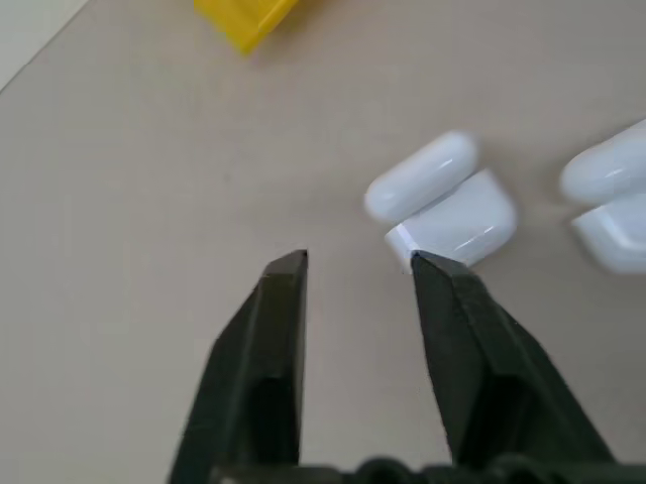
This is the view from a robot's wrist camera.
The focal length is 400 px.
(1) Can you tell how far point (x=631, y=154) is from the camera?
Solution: It's roughly 13.0 cm from the lens.
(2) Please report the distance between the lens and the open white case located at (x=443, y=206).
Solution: Maybe 15.3 cm.
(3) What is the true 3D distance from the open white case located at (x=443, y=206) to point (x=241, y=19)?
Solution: About 11.6 cm apart.
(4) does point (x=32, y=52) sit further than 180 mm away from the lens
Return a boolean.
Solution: true
